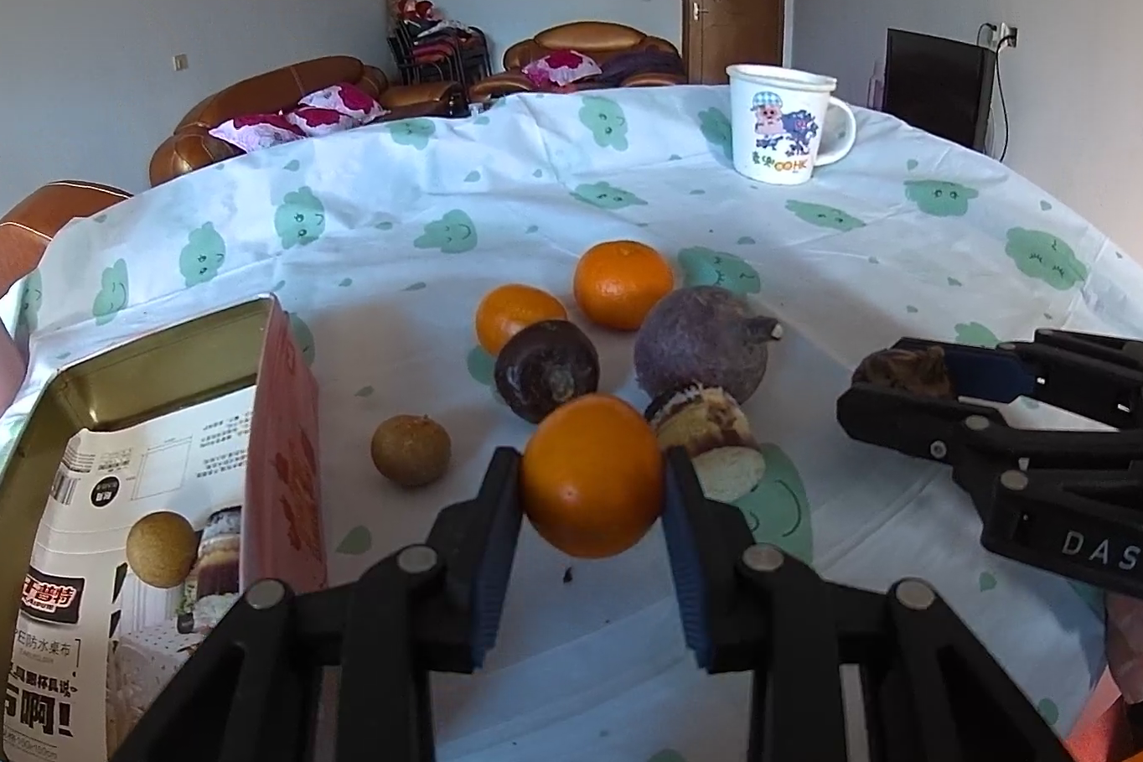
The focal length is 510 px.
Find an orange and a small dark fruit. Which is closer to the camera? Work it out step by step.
Orange: pixel (593, 491), depth ≈ 10.4 cm
Small dark fruit: pixel (546, 362), depth ≈ 18.3 cm
Compare the depths: 10.4 < 18.3
Answer: orange
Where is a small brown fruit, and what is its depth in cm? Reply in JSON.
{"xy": [411, 449], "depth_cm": 15.9}
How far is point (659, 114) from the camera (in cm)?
46.6
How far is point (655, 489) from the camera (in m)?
0.110
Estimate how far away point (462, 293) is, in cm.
27.4
